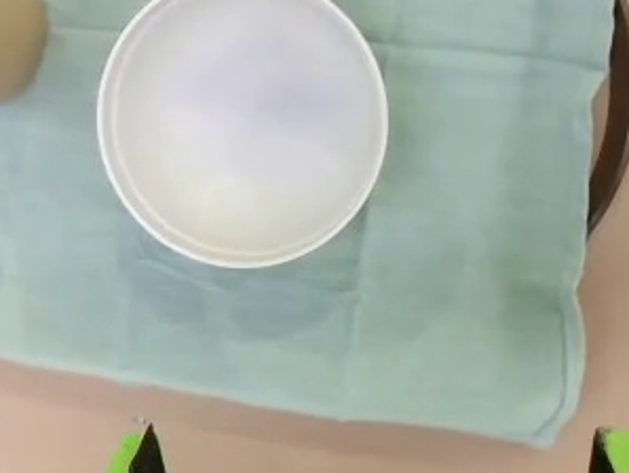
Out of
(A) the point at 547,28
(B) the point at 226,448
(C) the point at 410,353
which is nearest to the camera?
(A) the point at 547,28

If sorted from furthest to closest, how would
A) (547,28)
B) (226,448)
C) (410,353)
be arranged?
(226,448), (410,353), (547,28)

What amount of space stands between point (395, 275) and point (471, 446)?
97 mm

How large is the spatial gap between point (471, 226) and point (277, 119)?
98mm

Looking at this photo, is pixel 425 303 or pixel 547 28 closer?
pixel 547 28

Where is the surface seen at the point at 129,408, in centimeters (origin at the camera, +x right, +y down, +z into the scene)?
(-9.7, 8.9, 38.5)

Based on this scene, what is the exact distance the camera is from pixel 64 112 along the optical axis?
35.2 centimetres

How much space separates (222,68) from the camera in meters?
0.320

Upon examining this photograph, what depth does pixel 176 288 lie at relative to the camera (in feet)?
1.185

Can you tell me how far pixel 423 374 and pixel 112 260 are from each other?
0.158 meters

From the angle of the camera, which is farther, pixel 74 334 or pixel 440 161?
pixel 74 334

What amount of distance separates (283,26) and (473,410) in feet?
0.624

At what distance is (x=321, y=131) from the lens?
0.328 metres

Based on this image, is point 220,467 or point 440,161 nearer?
point 440,161

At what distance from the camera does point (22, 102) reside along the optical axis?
1.161 feet

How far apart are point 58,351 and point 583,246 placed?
0.251 m

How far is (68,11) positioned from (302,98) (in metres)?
0.122

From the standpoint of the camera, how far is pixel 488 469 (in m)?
0.365

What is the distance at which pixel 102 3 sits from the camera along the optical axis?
33.7 centimetres

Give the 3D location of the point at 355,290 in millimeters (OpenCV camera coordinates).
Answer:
(19, 25, 349)

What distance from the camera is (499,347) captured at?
1.101 feet

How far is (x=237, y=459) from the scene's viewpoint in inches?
15.05

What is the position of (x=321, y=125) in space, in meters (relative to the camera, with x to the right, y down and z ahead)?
(0.003, -0.048, 0.327)
